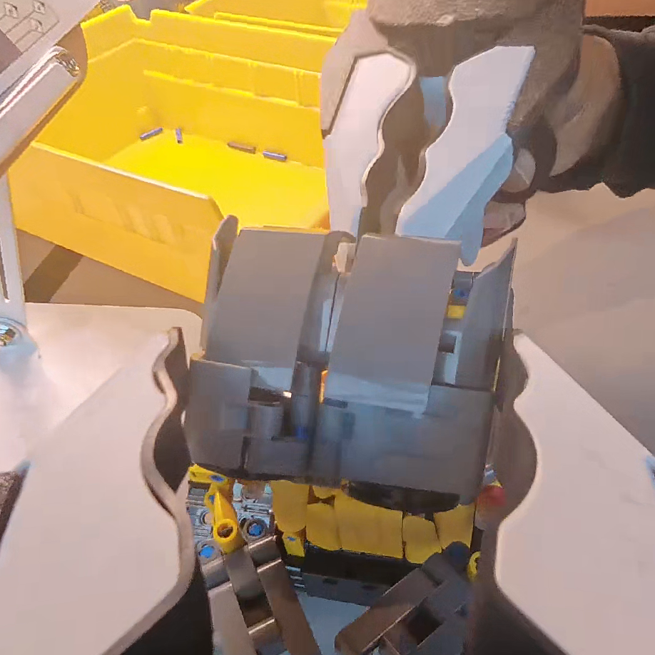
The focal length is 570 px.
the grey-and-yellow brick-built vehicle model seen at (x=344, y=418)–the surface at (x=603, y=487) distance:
62 millimetres
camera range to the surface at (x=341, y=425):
133 millimetres
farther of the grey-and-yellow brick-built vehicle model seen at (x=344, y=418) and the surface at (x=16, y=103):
The surface at (x=16, y=103)
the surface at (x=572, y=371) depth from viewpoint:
334 millimetres
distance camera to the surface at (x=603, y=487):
83 millimetres
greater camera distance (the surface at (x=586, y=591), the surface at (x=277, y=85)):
The surface at (x=277, y=85)
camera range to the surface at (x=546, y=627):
63 millimetres
